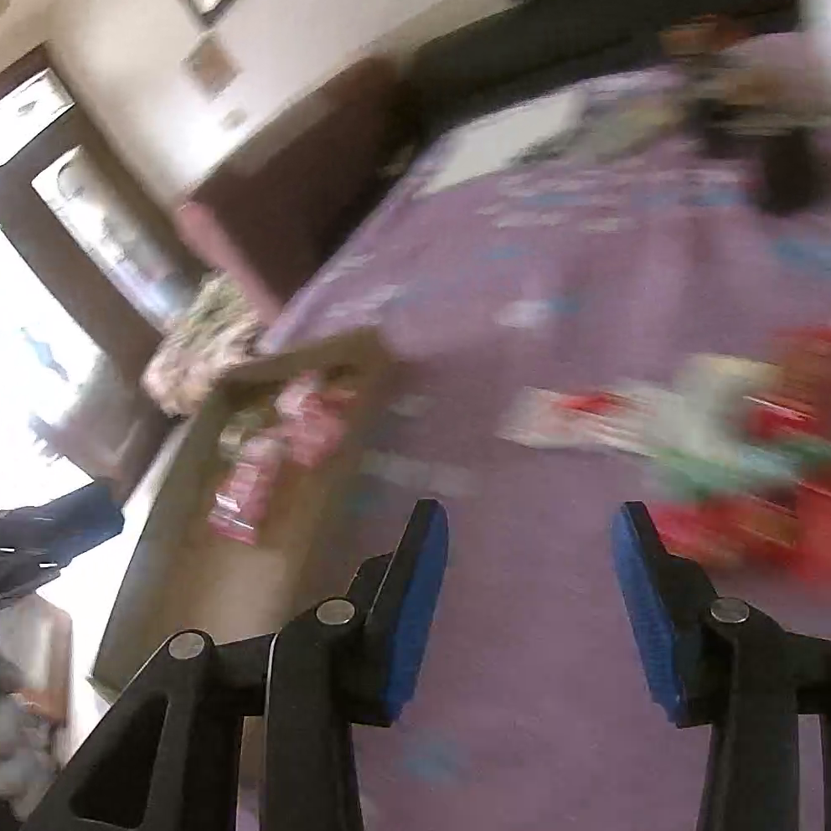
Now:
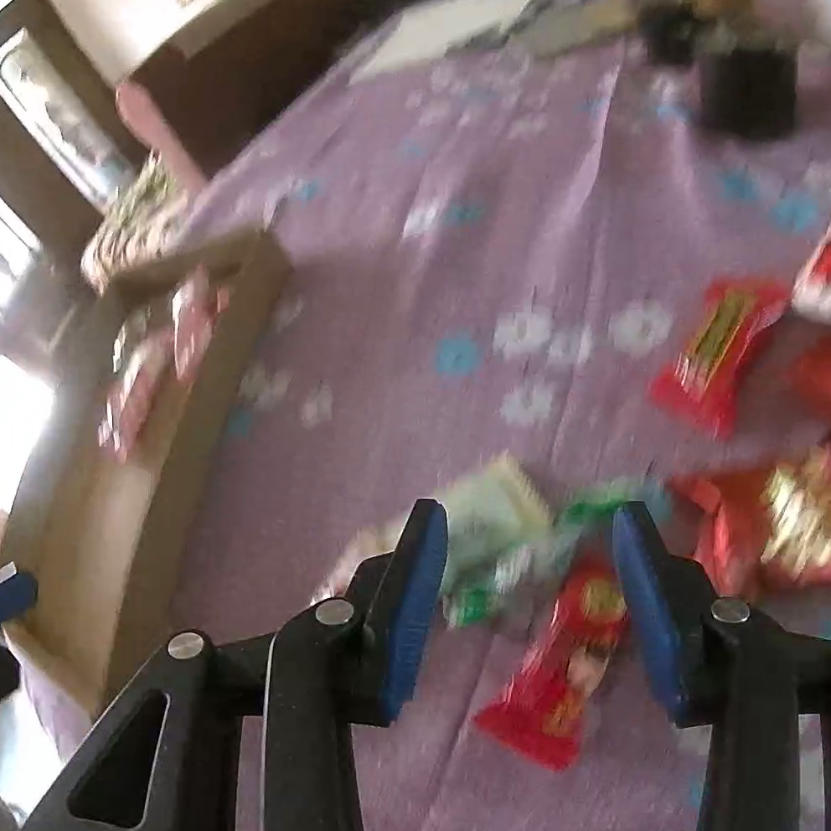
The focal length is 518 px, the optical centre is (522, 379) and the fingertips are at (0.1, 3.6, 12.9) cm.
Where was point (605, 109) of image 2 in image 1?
[670, 200]
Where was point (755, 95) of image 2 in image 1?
[788, 169]
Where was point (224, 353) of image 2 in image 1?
[346, 442]
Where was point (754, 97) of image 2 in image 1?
[791, 171]
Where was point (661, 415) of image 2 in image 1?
[754, 448]
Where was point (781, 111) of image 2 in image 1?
[813, 179]
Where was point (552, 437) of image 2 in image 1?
[666, 480]
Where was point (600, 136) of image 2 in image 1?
[671, 225]
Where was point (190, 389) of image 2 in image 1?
[317, 477]
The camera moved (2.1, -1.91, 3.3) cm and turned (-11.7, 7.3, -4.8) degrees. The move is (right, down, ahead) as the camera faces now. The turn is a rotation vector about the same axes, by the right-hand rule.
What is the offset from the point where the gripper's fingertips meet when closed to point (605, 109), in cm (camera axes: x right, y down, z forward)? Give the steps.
In image 1: (670, 200)
Lens distortion: too large to triangulate
Depth by eye ≈ 28.1 cm
Right of the camera ≈ 5.0 cm
Down from the camera ≈ -16.4 cm
Offset = (right, down, depth) − fingertips = (5.0, -16.4, 28.1) − (0.1, 3.6, 12.9) = (4.9, -20.0, 15.2) cm
Between the fingers? no
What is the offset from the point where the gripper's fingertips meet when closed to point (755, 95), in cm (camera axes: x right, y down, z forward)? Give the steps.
In image 1: (788, 169)
Lens distortion: too large to triangulate
Depth by eye ≈ 21.0 cm
Right of the camera ≈ 11.5 cm
Down from the camera ≈ -14.1 cm
Offset = (right, down, depth) − fingertips = (11.5, -14.1, 21.0) − (0.1, 3.6, 12.9) = (11.4, -17.7, 8.1) cm
Between the fingers? no
